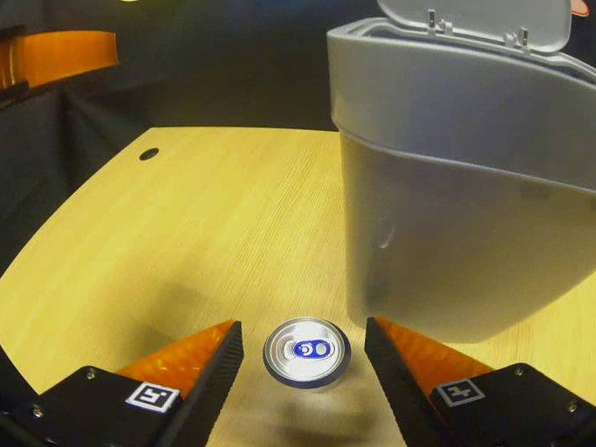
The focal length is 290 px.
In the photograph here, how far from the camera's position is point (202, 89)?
583mm

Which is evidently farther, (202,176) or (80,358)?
(202,176)

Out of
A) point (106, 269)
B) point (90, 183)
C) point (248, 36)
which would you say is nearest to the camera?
point (106, 269)

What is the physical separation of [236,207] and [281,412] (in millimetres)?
325

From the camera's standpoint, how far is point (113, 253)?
0.37m

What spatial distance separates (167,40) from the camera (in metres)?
0.47

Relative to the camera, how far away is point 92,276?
0.34 m

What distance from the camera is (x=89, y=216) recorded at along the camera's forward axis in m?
0.44

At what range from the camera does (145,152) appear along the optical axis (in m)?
0.60

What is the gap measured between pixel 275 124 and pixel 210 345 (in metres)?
0.59

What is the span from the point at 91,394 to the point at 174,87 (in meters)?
0.74

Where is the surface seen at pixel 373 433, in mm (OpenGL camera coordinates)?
(69, -213, -183)

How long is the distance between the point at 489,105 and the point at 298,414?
0.925ft

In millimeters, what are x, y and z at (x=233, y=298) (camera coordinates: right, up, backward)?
(-72, -95, -308)

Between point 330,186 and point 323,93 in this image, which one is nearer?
point 330,186

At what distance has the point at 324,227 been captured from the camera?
0.37 metres

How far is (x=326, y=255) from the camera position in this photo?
33.9 cm

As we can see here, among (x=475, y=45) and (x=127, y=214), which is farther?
(x=127, y=214)

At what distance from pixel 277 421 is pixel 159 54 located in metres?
0.79

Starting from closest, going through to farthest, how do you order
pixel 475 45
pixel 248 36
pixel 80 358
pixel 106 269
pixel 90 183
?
pixel 475 45 → pixel 80 358 → pixel 106 269 → pixel 248 36 → pixel 90 183

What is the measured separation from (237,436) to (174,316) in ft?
0.56

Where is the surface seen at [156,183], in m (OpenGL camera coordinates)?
(-0.269, 0.088, -0.498)

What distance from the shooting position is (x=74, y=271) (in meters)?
0.35
